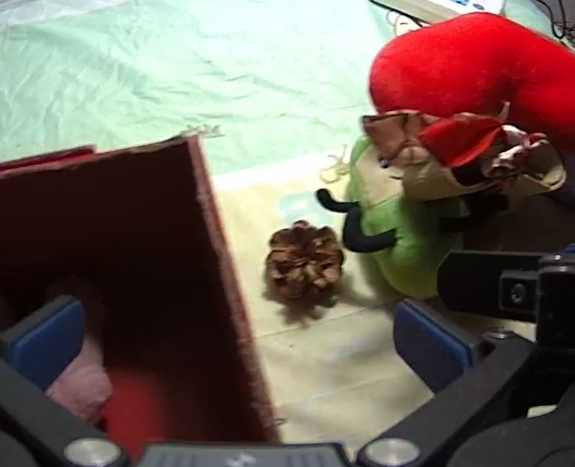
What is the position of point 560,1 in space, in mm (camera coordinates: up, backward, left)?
(401, -758, -505)

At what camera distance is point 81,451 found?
62 millimetres

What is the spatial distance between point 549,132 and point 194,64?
328 mm

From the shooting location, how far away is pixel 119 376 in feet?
0.962

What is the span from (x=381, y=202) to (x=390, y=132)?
0.082 metres

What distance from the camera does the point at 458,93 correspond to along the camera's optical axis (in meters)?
0.292

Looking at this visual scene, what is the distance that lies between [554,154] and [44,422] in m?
0.349

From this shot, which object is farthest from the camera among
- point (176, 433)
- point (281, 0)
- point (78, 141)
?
point (281, 0)

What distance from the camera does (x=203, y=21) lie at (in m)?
0.510

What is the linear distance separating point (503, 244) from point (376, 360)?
139 millimetres

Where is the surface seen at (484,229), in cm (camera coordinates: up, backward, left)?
(0.0, -33.1, -13.5)

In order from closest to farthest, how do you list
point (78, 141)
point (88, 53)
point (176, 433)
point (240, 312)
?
point (240, 312) → point (176, 433) → point (78, 141) → point (88, 53)

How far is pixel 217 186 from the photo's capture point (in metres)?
0.387

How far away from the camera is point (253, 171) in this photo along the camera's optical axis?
396 mm

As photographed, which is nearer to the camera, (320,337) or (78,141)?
(320,337)

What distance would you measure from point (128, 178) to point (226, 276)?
0.086 m

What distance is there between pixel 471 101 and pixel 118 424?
0.288 m

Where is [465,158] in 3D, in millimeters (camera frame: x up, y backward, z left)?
(36, -242, -89)

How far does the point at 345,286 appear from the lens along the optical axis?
1.125ft

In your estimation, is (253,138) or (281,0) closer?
(253,138)

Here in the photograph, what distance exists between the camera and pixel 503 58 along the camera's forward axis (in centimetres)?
30.6

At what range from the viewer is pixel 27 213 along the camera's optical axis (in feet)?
0.799

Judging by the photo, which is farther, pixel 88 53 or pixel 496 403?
pixel 88 53
